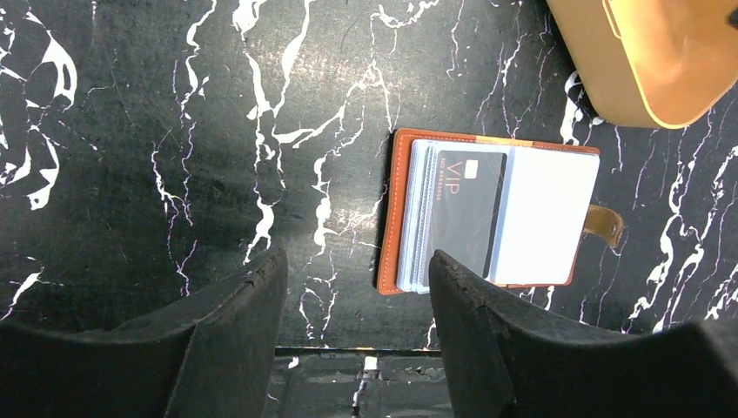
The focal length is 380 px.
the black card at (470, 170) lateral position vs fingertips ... right: 7 cm
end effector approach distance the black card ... 8 cm
